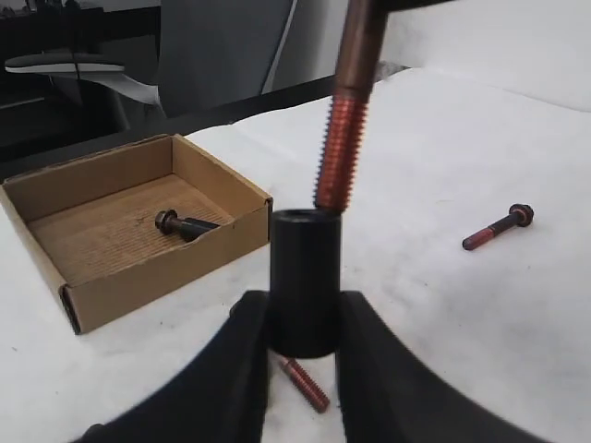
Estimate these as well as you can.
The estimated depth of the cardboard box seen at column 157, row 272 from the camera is 12 in.
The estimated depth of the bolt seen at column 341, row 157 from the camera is 5 in.
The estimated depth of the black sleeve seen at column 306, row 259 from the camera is 4 in.
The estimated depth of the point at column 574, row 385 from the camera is 10 in.
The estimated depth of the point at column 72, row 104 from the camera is 90 in.
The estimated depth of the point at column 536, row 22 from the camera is 24 in.
